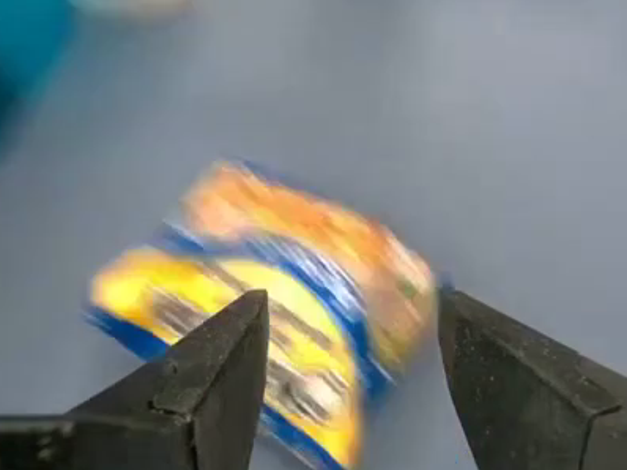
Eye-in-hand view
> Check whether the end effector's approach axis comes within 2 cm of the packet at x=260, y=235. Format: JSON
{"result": false}
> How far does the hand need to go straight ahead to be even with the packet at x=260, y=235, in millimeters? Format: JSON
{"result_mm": 105}
